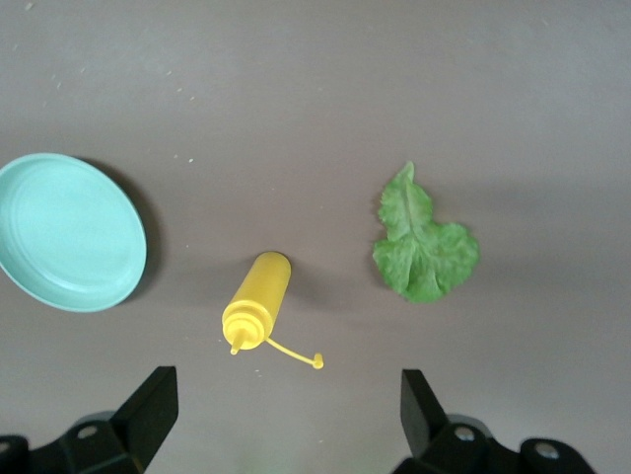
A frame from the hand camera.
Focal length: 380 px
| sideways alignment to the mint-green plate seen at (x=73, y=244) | left 29.7 cm |
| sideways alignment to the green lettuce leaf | right 14.2 cm |
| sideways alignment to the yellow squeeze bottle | left 4.9 cm |
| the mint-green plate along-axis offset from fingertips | 32.4 cm |
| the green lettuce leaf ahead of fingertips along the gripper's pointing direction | 29.0 cm |
